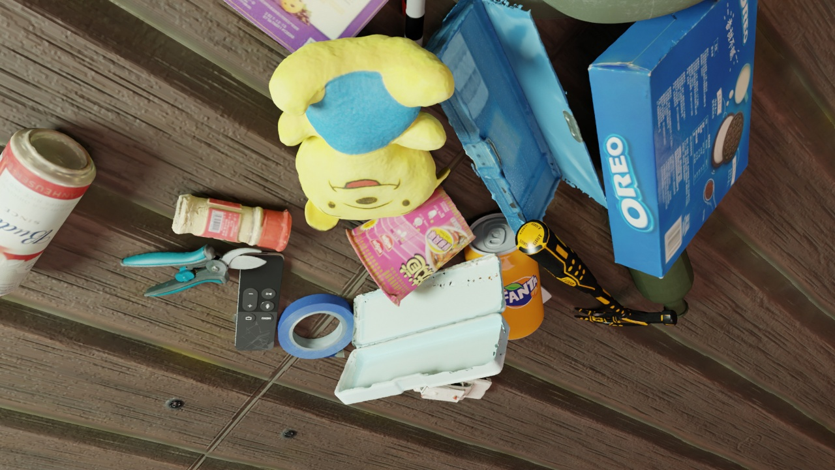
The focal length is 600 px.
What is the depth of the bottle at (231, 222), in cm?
58.9
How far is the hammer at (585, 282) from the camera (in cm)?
69.0
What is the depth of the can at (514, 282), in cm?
69.4
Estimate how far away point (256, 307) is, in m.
0.677
